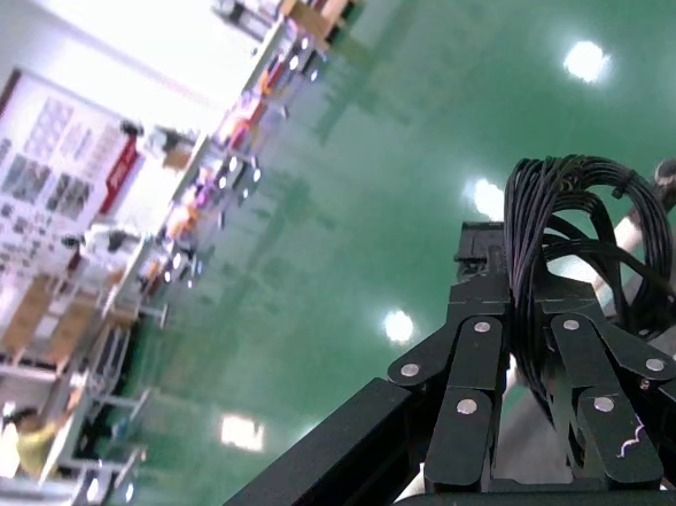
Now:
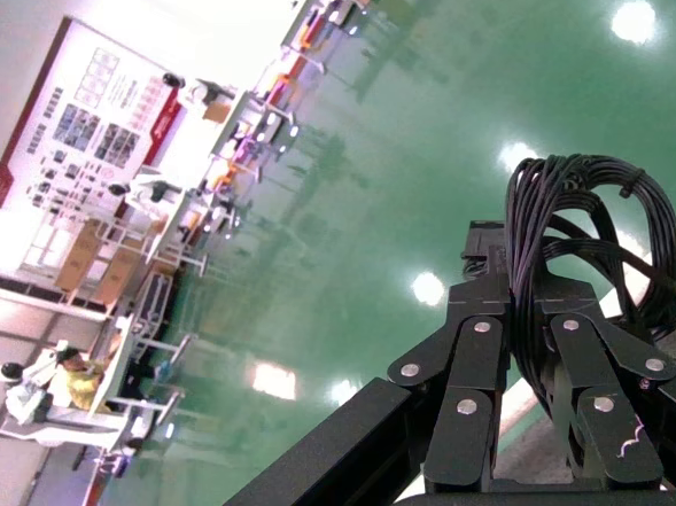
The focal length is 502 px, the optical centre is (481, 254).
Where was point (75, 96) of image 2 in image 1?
[24, 148]
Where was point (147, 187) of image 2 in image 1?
[103, 237]
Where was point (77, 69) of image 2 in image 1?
[27, 120]
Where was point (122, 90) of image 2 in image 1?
[75, 140]
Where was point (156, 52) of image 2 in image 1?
[112, 102]
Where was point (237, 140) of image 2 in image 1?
[197, 186]
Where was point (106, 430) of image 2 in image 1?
[57, 499]
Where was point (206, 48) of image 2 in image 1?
[164, 97]
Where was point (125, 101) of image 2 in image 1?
[79, 151]
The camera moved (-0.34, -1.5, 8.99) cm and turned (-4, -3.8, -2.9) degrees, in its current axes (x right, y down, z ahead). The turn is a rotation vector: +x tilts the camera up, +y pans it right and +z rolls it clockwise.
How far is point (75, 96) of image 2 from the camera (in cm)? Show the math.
In image 1: (24, 148)
Lens distortion: small
With the camera's turn undone = (24, 148) rotated by (4, 3.8, 2.9) degrees = (80, 96)
Disparity in x = 80 - 75 = 5 px, too small to triangulate
Estimated depth ~ 559.6 cm
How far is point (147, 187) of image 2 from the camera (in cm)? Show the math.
In image 1: (103, 237)
Lens distortion: small
With the camera's turn undone = (103, 237) rotated by (4, 3.8, 2.9) degrees = (153, 186)
Disparity in x = 153 - 147 = 6 px, too small to triangulate
Estimated depth ~ 557.7 cm
